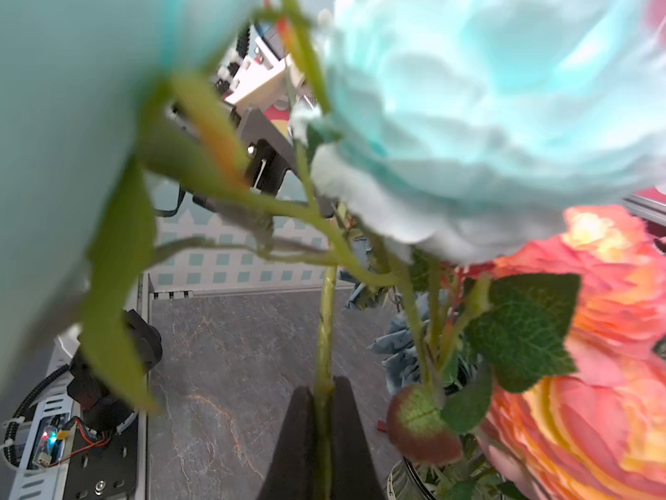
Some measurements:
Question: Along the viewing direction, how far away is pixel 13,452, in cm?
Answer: Around 36.0 centimetres.

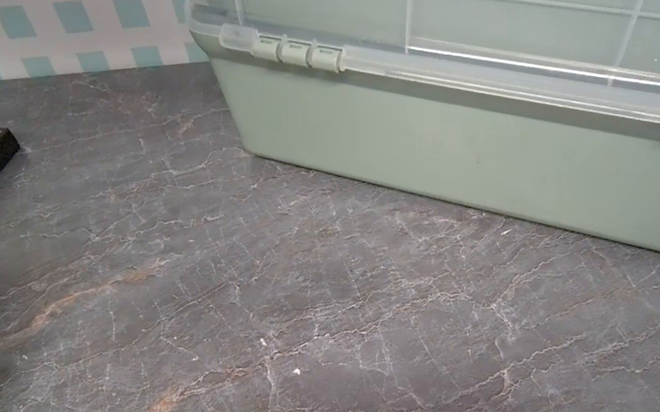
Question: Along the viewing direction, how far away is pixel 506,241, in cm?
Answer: Around 32.8 centimetres.

